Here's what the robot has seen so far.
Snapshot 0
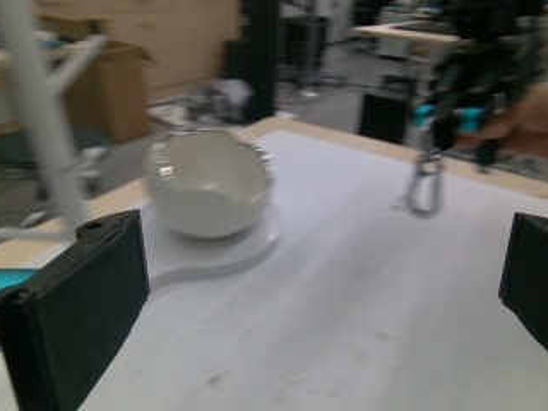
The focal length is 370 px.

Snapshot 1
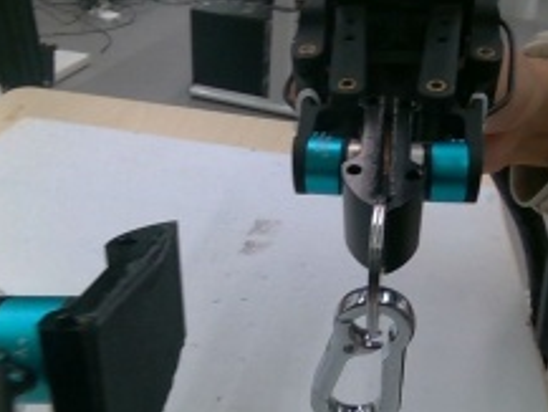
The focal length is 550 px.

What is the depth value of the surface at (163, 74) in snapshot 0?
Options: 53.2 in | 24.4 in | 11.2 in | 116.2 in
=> 116.2 in
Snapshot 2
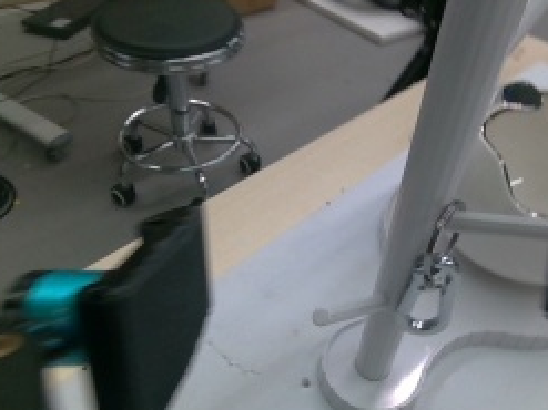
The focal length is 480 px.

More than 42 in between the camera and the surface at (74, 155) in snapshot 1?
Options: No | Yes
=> No
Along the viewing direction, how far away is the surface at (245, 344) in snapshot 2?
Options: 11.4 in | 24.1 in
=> 11.4 in
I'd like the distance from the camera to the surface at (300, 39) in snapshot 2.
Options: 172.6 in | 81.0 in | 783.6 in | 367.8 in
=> 81.0 in
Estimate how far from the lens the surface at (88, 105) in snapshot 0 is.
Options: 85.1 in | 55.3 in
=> 85.1 in
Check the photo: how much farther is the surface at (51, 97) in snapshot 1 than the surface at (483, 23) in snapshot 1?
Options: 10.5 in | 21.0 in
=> 21.0 in
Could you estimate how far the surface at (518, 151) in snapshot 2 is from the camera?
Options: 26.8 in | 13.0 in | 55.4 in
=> 13.0 in
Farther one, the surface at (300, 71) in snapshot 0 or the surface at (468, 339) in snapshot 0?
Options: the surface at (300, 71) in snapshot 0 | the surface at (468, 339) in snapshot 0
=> the surface at (300, 71) in snapshot 0
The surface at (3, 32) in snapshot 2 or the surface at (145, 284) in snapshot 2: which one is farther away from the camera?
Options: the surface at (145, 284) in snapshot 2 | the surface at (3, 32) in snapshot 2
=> the surface at (3, 32) in snapshot 2
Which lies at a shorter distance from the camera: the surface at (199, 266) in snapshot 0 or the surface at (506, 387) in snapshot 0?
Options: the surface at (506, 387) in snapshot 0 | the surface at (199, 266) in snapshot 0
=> the surface at (506, 387) in snapshot 0
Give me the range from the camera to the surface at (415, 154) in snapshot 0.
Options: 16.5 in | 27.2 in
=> 27.2 in
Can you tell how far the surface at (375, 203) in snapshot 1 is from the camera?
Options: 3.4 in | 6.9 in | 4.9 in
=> 4.9 in
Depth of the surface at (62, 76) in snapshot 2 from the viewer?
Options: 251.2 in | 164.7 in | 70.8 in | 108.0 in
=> 70.8 in
